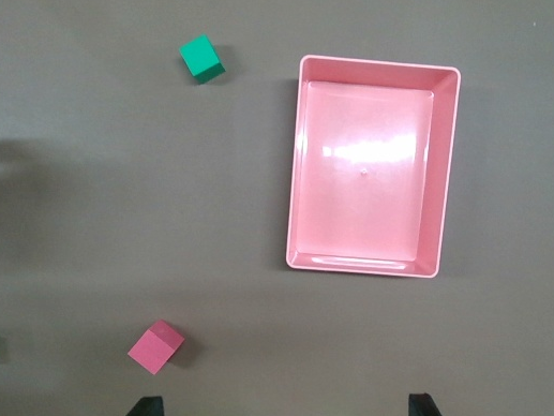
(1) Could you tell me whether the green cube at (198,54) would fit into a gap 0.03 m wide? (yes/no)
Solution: No
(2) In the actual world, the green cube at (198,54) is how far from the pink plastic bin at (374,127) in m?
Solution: 0.312 m
